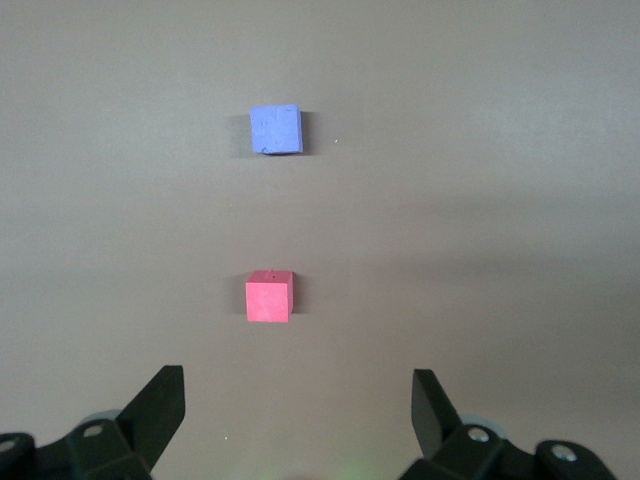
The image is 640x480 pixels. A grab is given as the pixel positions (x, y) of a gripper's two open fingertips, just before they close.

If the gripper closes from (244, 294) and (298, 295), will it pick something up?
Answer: Yes

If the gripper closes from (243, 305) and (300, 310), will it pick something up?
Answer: Yes

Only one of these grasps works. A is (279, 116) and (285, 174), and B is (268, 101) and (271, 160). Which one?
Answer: B

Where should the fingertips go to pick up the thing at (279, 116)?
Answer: [[249, 132], [309, 129]]

